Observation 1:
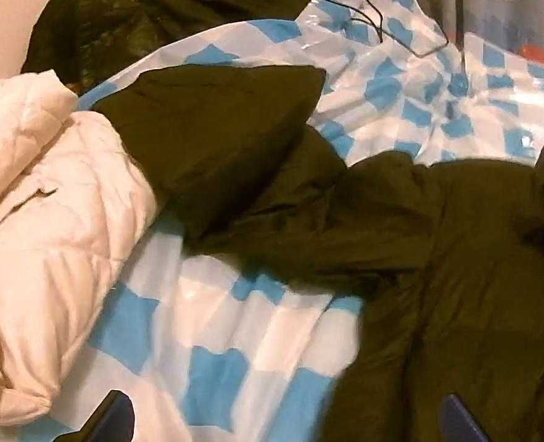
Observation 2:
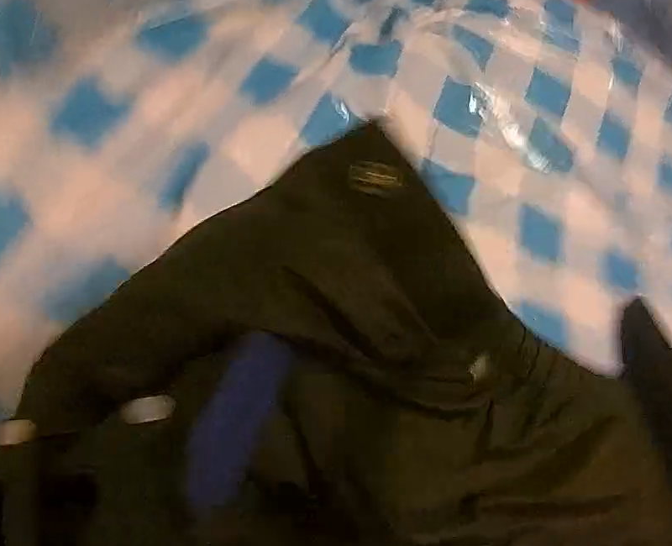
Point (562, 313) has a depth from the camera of 0.423m.
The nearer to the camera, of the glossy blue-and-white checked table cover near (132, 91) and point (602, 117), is the glossy blue-and-white checked table cover near (132, 91).
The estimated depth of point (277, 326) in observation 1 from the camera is 0.263m.
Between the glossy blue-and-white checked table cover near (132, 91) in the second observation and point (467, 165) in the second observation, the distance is 0.306m.
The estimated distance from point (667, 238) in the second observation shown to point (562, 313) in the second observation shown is 0.234m.
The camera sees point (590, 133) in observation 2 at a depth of 0.554m.
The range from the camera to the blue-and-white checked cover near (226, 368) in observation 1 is 0.233m.
